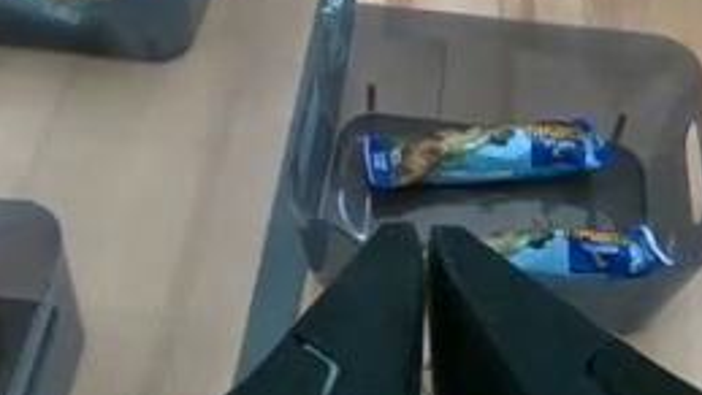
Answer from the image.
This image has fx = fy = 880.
* **estimated 3D distance, the surface at 248,36 to the surface at 256,388 (cm):** 50.5
* **range the surface at 540,36 to the surface at 684,315 (cm):** 16.2
* **the surface at 684,315 depth (cm):** 45.0
